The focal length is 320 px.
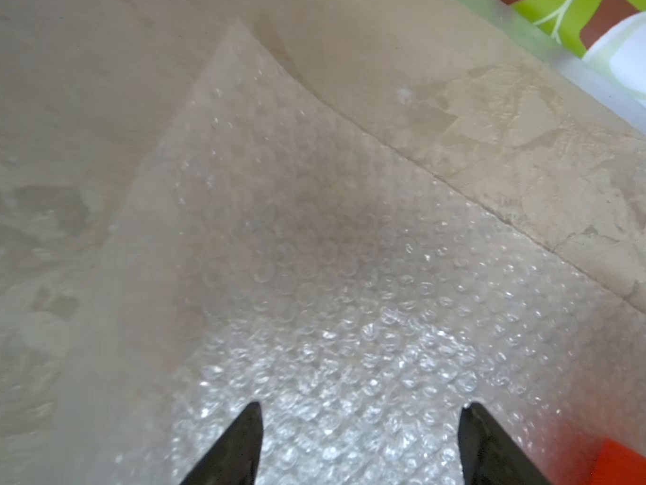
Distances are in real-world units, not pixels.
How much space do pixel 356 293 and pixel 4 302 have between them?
0.418 ft

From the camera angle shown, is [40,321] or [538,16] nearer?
[40,321]

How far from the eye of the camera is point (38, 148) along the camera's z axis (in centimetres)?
13.3

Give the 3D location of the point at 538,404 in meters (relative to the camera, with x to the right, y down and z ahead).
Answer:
(0.112, 0.079, 0.152)

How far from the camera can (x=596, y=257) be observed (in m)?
0.164

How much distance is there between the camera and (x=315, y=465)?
13.6 centimetres

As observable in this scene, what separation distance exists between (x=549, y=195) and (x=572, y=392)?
0.101 meters

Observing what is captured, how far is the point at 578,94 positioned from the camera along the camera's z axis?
0.569 feet

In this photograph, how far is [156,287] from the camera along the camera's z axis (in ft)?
0.439

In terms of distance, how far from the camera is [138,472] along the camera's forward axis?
0.421 ft

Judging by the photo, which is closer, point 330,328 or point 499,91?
point 330,328

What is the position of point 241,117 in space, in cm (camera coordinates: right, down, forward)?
(-3.4, -5.0, 14.3)

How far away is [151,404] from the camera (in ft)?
0.428

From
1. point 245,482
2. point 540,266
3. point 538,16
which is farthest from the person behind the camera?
point 538,16

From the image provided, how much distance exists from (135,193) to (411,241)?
4.61 inches

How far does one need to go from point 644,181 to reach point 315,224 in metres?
0.211

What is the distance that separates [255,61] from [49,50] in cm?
7.4

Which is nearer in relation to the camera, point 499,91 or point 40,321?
point 40,321

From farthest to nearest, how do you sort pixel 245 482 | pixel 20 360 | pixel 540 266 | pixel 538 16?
pixel 538 16 → pixel 540 266 → pixel 20 360 → pixel 245 482

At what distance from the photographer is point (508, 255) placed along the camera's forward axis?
156mm

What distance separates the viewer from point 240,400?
0.135 metres

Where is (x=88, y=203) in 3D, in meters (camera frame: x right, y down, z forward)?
(-0.087, -0.014, 0.133)

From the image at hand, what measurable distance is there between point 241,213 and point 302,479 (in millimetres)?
107
